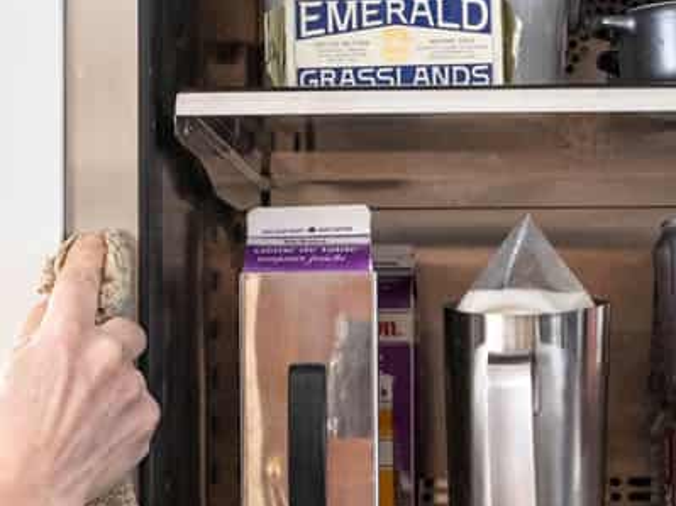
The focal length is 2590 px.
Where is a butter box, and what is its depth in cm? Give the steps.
Pixel: (387, 39)
Opposite edges: (263, 41), (505, 39)
Size in pixels = sqrt((505 - 263)^2 + (41 - 39)^2) = 242 px
True size: about 13.8 cm
Depth = focal length * true size / size in pixels = 2590 * 13.8 / 242 = 147.7 cm
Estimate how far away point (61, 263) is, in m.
1.387
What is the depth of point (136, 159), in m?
1.403
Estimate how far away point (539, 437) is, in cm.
147.7
